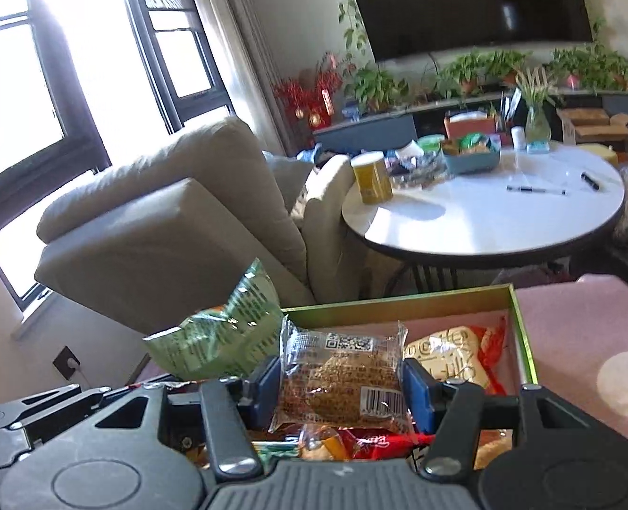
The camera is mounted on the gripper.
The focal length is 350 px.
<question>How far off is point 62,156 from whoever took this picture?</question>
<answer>1054 millimeters</answer>
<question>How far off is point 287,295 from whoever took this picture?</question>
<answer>689 millimeters</answer>
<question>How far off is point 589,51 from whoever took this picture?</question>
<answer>1510 millimeters</answer>
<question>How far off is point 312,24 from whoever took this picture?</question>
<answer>2039 millimeters</answer>
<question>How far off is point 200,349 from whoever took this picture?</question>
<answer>259 millimeters</answer>
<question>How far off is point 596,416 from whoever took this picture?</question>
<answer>171 millimeters</answer>
